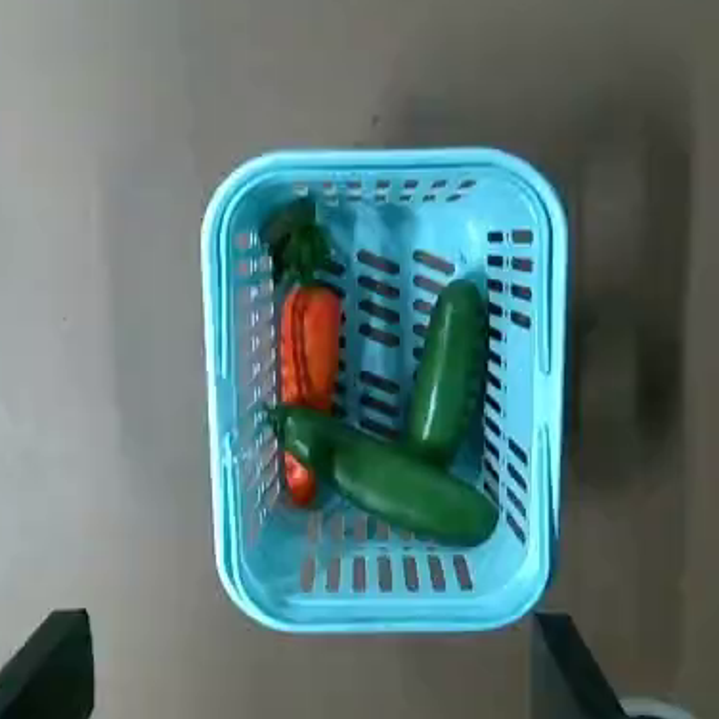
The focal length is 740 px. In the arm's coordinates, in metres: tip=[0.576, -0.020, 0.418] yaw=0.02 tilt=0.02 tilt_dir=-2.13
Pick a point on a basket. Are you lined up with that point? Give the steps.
Basket: pixel (415, 220)
Going straight down, the gripper lands at: (353, 357)
Gap right in the picture ≈ 0.047 m
Gap up in the picture ≈ 0.102 m
Picture right, in the arm's axes = (cos(yaw), sin(yaw)) = (cos(0.02), sin(0.02)) = (1.000, 0.020)
Picture up, in the arm's axes = (-sin(yaw), cos(yaw)) = (-0.020, 1.000)
Move = gap right * picture right + gap up * picture up = 0.047 * (1.000, 0.020) + 0.102 * (-0.020, 1.000) = (0.045, 0.103) m
Target = tip + move = (0.576, -0.020) + (0.045, 0.103) = (0.621, 0.083) m
Distance to move = sqrt(0.045^2 + 0.103^2) = 0.112 m
Lined up (within 0.02 m)? 0.112 >= 0.02, so no
